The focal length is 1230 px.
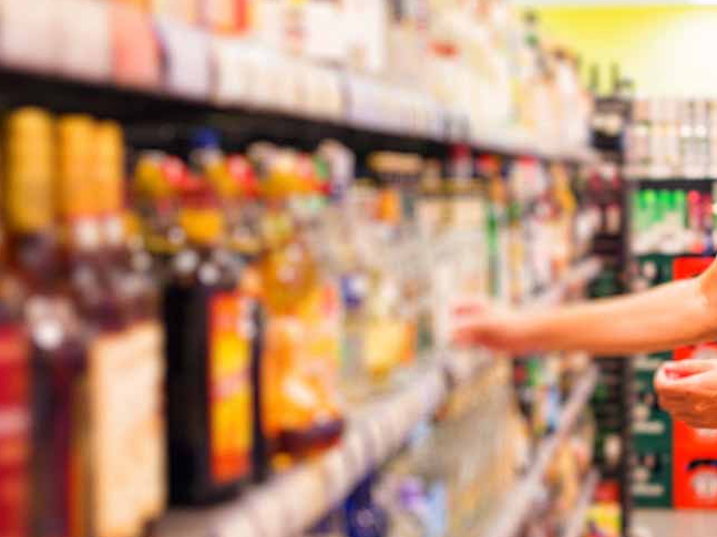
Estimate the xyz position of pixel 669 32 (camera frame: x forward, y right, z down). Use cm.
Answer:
(274, 70, -53)

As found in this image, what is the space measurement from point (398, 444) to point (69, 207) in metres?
0.88

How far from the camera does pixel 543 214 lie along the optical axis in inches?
136

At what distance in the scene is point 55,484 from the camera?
89 cm

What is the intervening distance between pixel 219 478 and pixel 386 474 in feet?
2.44

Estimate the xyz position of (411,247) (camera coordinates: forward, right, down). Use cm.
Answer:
(204, 9, -3)

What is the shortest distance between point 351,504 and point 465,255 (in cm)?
82

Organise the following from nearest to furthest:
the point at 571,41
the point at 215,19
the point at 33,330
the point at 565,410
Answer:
the point at 33,330
the point at 215,19
the point at 565,410
the point at 571,41

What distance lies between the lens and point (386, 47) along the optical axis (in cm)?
179

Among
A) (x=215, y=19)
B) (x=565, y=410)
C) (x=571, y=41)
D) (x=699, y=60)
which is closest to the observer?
(x=215, y=19)

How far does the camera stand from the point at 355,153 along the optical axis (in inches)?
102

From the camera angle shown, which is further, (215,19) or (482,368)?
(482,368)

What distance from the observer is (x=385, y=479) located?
1.86 meters

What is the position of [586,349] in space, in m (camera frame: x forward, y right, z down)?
(1.96, 0.37, 0.13)

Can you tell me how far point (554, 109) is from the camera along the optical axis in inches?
148

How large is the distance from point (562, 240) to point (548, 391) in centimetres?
58

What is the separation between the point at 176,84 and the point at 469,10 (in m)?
1.66

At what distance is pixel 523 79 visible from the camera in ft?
10.7

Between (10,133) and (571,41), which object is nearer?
(10,133)

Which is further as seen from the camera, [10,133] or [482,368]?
[482,368]

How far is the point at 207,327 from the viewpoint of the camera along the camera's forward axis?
117cm

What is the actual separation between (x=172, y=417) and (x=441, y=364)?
0.86 metres

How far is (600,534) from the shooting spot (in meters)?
4.34
